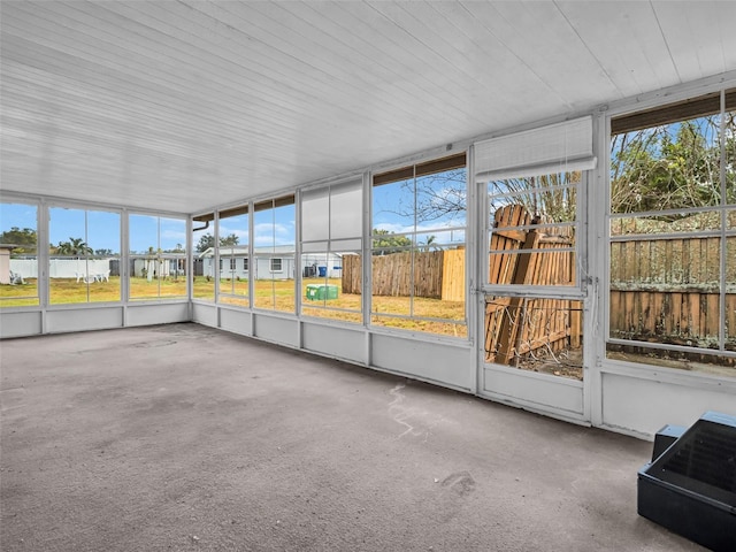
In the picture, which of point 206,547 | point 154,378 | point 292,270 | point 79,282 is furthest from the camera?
point 79,282

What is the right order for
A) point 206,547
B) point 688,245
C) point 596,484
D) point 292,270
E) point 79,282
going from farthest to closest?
point 79,282, point 292,270, point 688,245, point 596,484, point 206,547

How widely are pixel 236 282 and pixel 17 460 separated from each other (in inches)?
212

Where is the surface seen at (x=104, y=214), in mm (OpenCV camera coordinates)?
(-5732, -1336, 8180)

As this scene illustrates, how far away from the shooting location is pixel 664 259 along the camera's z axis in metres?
3.04

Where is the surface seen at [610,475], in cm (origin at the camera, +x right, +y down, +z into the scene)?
(156, 129, 243)

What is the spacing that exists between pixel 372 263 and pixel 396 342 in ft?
3.60

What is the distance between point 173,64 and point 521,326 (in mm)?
3844

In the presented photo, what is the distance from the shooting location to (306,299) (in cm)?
624

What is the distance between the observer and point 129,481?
2.33 metres

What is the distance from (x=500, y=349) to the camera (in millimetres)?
4004

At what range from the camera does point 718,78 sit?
2.67m

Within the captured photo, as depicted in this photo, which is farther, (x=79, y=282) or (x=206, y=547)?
(x=79, y=282)

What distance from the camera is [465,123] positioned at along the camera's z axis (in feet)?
11.9

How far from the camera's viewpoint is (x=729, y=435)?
77.4 inches

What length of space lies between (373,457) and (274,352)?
373cm

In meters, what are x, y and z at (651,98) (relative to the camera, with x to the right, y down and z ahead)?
(2.22, -1.39, 2.96)

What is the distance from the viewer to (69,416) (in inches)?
131

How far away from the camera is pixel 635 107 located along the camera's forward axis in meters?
3.03

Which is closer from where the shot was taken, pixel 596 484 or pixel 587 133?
pixel 596 484

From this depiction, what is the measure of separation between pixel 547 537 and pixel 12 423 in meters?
4.10

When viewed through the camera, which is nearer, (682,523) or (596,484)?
(682,523)

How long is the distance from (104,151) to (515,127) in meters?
4.64
